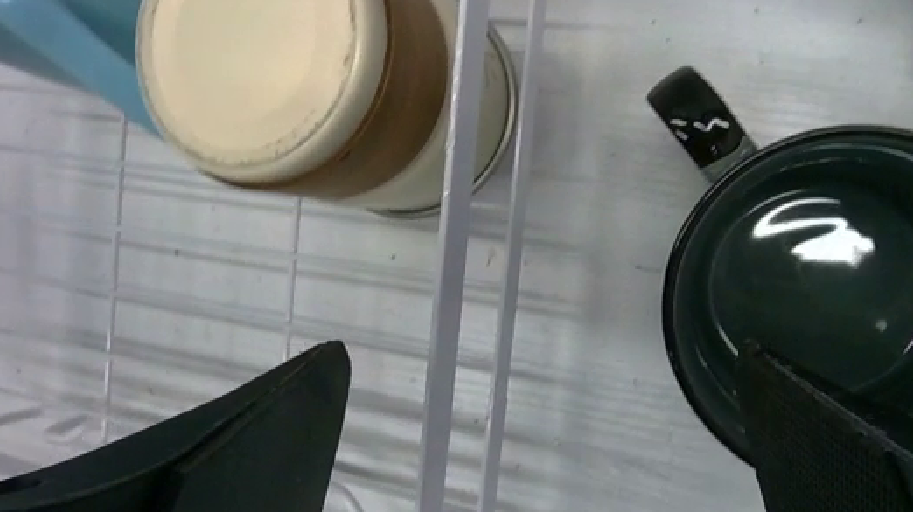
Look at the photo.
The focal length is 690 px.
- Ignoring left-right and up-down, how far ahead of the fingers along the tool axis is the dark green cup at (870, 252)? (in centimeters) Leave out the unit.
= 6.5
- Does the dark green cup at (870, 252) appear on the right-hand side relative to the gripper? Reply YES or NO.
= YES
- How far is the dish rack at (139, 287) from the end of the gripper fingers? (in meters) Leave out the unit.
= 0.260
